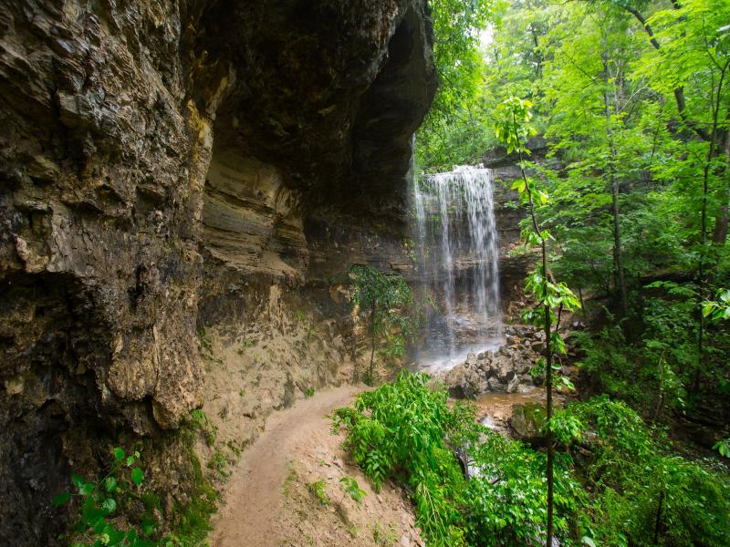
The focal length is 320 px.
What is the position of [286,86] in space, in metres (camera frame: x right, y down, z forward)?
(-1.26, -3.03, 5.18)

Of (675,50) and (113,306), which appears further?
(675,50)

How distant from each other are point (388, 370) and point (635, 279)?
7.15 m

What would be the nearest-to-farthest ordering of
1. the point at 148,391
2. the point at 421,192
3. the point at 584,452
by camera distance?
the point at 148,391 < the point at 584,452 < the point at 421,192

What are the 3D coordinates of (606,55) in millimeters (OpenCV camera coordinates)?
(6576, -5954, 8734)

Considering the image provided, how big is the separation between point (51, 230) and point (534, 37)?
2241 centimetres

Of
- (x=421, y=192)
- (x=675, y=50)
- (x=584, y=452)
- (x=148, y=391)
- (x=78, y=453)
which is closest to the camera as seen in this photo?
(x=78, y=453)

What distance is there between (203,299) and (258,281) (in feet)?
4.75

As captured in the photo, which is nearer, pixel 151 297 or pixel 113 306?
pixel 113 306

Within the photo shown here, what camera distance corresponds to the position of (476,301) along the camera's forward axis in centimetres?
1380

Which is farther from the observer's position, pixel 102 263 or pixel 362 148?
pixel 362 148

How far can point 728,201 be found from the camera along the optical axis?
6.14m

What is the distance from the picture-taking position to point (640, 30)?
9.02 m

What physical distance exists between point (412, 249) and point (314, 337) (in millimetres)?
6035

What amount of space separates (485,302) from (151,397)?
13.2 metres

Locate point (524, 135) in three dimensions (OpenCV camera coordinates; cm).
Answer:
(121, -105, 243)

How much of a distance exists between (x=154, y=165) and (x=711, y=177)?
30.9 feet

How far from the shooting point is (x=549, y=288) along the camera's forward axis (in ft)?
7.40

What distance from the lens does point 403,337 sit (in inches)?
417

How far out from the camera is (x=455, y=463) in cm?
482

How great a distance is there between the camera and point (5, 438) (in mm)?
1670

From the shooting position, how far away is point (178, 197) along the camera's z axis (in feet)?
10.5

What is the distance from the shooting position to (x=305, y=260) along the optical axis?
27.7 ft
